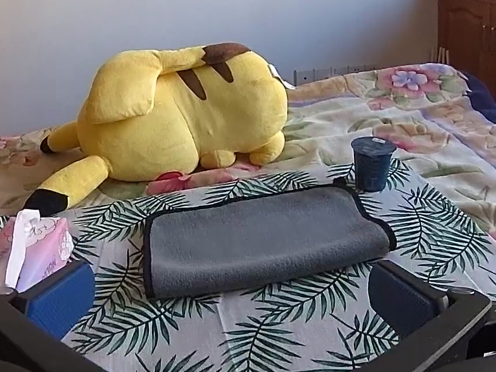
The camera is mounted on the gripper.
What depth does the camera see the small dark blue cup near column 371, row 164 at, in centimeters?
Roughly 60 cm from the viewpoint.

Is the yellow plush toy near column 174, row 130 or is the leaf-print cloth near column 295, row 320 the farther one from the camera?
The farther one is the yellow plush toy.

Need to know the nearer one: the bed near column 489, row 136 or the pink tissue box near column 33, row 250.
The pink tissue box, it seems.

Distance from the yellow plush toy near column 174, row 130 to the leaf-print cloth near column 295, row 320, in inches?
That's roughly 16 in.

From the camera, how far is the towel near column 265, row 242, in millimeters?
512 mm or so.

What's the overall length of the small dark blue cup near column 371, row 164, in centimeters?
Probably 9 cm.

